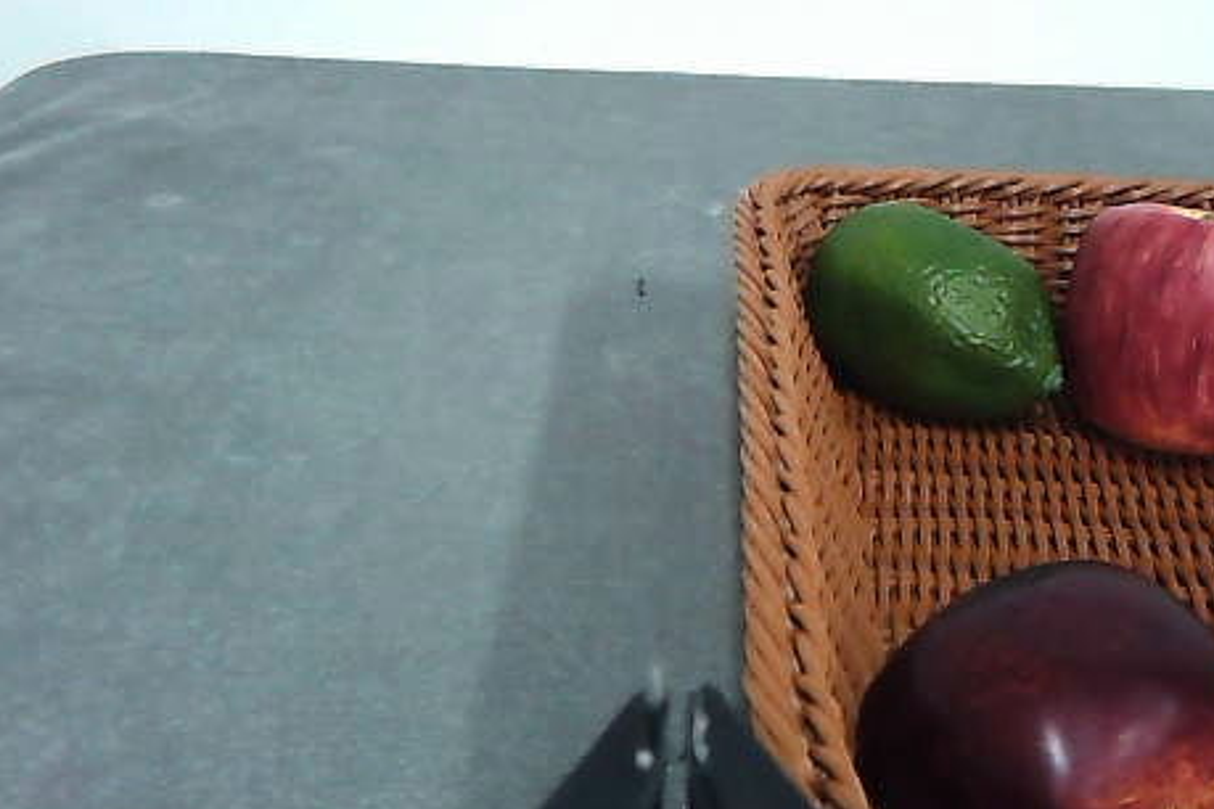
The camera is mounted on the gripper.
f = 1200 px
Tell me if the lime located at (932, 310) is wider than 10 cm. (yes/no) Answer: No
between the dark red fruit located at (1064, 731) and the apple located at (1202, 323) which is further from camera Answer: The apple
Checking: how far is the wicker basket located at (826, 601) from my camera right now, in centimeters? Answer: About 22.8 cm
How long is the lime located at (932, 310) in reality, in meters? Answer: About 0.081 m
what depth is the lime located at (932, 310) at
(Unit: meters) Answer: About 0.344 m
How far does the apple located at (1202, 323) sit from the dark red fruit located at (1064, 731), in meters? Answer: About 0.167 m
